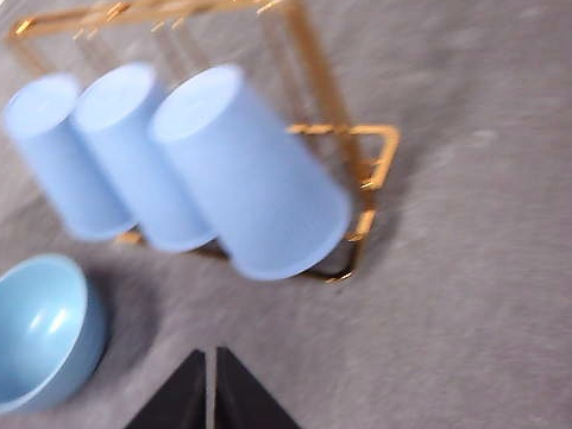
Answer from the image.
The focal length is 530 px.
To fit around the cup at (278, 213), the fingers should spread 7 cm.
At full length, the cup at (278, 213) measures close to 12 cm.
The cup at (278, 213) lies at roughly 29 cm from the camera.
